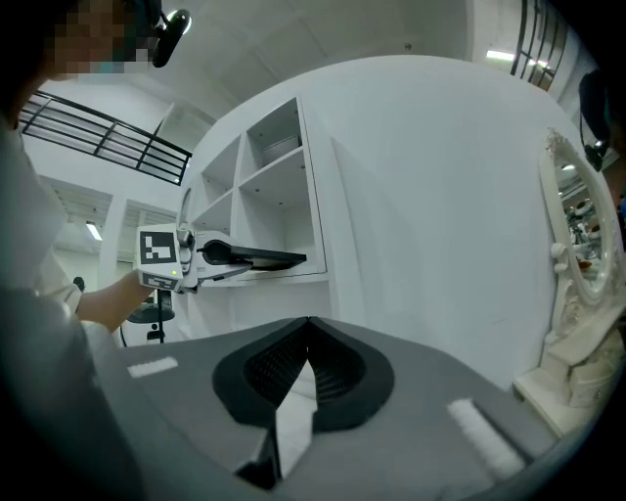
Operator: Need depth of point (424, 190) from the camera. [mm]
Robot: 394
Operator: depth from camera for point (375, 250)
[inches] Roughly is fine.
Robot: 18
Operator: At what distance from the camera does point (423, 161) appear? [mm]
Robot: 398
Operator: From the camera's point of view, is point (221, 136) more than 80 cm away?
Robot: yes
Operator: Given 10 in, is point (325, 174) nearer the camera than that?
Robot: no
